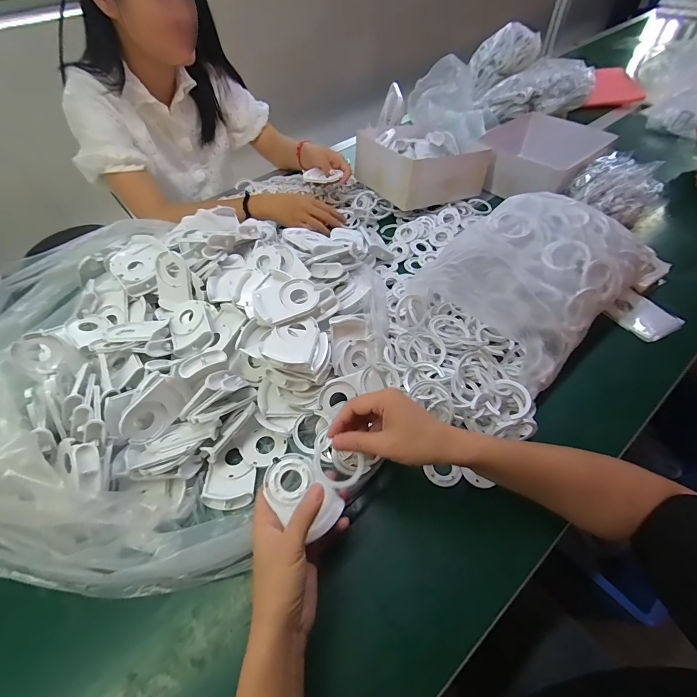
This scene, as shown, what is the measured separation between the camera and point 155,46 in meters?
0.626

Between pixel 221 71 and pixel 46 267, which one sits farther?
pixel 221 71

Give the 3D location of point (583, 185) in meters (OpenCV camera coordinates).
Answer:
(0.416, -0.288, 0.606)

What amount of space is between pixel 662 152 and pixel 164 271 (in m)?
1.200

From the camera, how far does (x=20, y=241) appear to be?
1.285m

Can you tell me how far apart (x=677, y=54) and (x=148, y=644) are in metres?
1.540

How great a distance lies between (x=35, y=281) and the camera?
0.581m

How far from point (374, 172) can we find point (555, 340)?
0.493 meters

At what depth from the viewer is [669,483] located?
317 millimetres

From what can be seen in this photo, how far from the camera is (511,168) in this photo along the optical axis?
722mm

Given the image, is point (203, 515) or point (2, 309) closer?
point (203, 515)

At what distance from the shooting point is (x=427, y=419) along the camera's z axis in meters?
0.332

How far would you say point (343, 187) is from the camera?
2.603 feet

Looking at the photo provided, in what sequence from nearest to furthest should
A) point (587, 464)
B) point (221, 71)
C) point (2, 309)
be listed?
point (587, 464) < point (2, 309) < point (221, 71)

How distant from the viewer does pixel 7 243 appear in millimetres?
1258

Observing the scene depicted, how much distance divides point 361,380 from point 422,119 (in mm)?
854

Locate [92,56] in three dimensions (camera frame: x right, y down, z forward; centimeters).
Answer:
(-48.1, -54.9, 64.4)

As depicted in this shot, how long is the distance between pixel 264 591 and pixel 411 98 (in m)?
1.111

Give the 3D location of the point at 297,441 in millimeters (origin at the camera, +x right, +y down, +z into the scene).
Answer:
(-62, 114, 417)

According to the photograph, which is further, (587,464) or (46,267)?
(46,267)

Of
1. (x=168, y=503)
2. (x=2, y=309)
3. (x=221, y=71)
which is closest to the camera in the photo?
(x=168, y=503)

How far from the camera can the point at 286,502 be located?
33.7cm

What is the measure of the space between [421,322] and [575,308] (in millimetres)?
194
